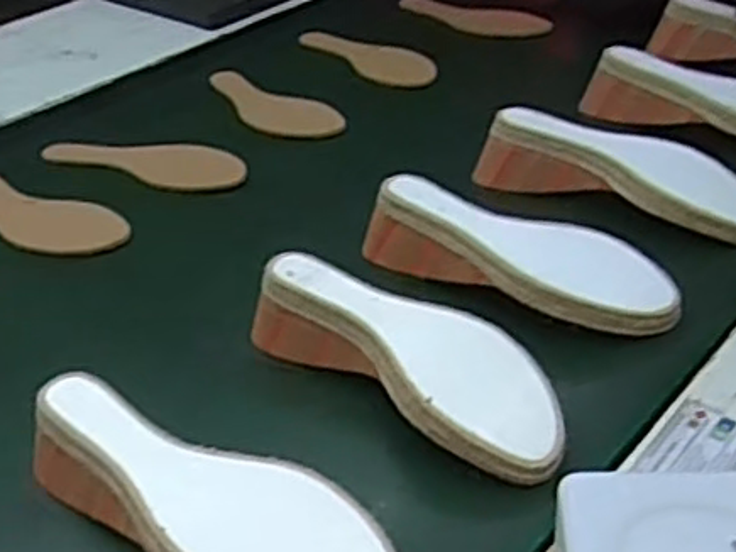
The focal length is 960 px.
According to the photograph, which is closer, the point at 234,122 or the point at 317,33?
the point at 234,122

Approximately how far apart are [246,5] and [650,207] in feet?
2.354

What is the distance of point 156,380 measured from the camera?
0.695 meters

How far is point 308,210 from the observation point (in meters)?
0.870

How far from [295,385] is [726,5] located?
2.179ft

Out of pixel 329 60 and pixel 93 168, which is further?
pixel 329 60

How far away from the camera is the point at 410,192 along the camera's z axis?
0.743 m

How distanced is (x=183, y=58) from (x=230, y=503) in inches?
30.96

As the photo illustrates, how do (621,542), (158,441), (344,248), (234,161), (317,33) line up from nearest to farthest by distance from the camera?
(621,542)
(158,441)
(344,248)
(234,161)
(317,33)

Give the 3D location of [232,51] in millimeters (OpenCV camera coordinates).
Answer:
(-168, -278, 1192)

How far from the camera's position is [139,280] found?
0.803 metres

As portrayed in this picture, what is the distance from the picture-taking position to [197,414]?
66.2cm

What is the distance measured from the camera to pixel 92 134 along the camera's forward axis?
1034mm

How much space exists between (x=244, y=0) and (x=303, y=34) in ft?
0.450

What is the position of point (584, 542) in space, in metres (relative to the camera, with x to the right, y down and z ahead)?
(0.085, 0.104, 0.374)

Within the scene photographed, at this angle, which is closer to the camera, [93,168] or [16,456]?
[16,456]

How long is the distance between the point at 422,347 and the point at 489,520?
0.123 meters

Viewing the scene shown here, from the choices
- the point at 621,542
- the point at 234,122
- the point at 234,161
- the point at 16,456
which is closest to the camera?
the point at 621,542

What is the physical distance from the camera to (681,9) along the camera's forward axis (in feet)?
3.491

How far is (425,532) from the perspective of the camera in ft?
1.793

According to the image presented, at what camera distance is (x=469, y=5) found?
1311mm

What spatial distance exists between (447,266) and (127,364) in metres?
0.251

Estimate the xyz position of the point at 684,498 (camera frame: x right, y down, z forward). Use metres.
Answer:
(0.127, 0.089, 0.384)
